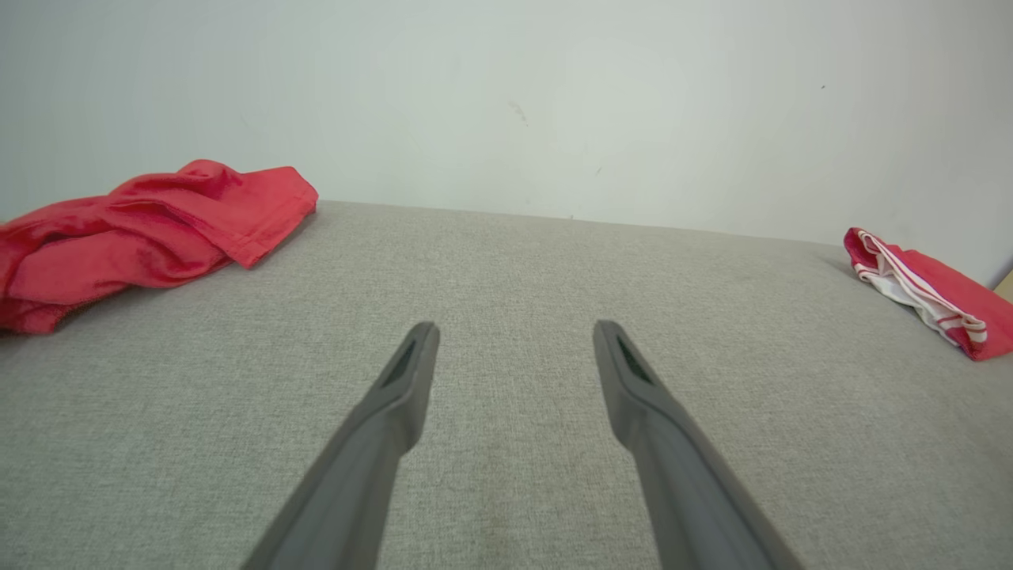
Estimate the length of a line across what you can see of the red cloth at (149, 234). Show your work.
Actual span ≈ 7.1 cm
Edge pixels: (132, 179), (166, 287)
Span in pixels = √((166 − 132)² + (287 − 179)²) = 113 px
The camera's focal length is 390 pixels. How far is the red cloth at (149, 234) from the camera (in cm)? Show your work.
Distance from the camera = focal length × actual span / span in pixels = 390 × 7.1 / 113 = 24.5 cm
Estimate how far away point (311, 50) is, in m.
0.544
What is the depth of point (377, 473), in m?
0.067
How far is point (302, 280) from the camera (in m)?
0.270
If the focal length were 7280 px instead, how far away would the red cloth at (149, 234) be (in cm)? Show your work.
Distance from the camera = focal length × actual span / span in pixels = 7280 × 7.1 / 113 = 457.4 cm
